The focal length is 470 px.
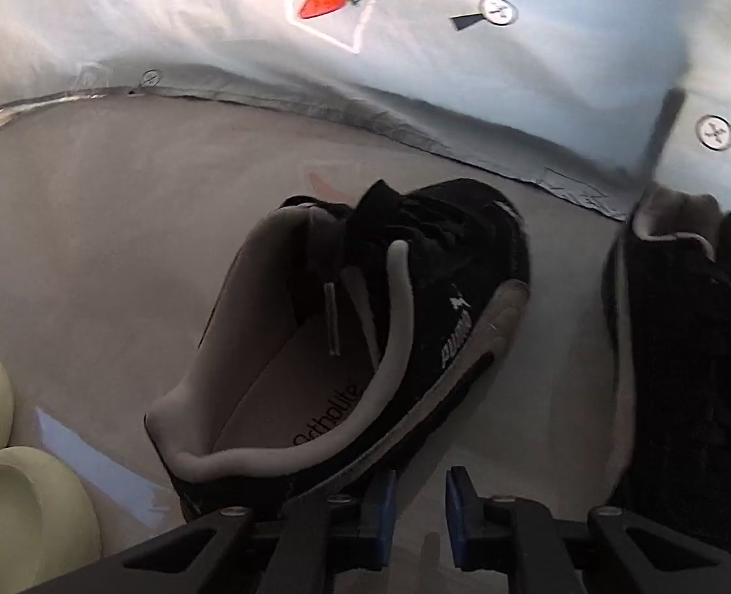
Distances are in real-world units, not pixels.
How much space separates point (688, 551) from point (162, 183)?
0.402 meters

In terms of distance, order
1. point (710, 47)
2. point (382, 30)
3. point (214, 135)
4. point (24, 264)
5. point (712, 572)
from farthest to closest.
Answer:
point (214, 135)
point (382, 30)
point (24, 264)
point (710, 47)
point (712, 572)

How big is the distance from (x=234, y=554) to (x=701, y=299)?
182 mm

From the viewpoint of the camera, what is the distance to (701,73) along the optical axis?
25.2 cm

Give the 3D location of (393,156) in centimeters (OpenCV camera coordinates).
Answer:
(2.1, -11.4, 37.8)

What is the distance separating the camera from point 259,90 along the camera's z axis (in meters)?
0.456

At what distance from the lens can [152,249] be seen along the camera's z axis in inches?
12.21

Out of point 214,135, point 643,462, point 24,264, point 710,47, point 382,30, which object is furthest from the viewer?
point 214,135

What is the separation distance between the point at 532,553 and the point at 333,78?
17.03 inches

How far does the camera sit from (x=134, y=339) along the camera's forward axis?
0.844ft

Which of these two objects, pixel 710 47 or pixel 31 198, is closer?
pixel 710 47

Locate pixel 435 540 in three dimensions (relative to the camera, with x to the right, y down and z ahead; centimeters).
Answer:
(2.8, 10.0, 18.0)

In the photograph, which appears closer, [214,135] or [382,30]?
[382,30]

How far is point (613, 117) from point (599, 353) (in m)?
0.200

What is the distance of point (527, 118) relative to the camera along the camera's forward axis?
362 millimetres

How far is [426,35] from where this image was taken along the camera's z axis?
1.172 ft

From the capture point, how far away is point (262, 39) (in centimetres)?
42.7

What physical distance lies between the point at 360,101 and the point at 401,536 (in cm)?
35.7

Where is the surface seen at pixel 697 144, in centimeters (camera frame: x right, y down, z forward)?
(24.5, -12.7, 29.1)

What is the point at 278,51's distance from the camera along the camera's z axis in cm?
42.7

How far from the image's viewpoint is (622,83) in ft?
0.981

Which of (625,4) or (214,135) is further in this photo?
(214,135)

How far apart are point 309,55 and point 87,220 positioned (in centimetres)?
24.4
